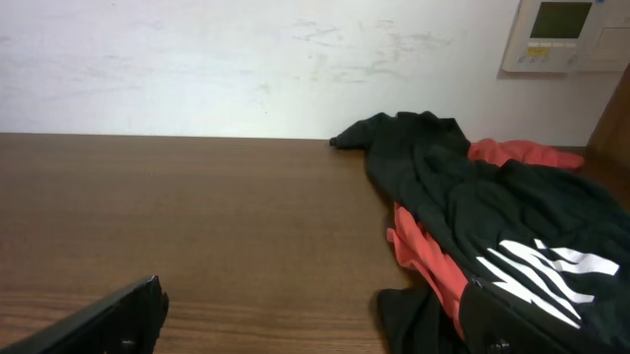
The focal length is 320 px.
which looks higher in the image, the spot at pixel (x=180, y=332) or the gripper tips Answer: The gripper tips are higher in the image.
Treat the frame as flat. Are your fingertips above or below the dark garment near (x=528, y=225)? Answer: The fingertips appear below the dark garment near (x=528, y=225) in the frame.
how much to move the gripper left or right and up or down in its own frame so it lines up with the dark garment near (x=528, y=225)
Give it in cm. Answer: The gripper should go 23.3 cm right and 12.0 cm down.
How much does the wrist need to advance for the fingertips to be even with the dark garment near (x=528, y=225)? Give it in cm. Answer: Still 22.0 cm.
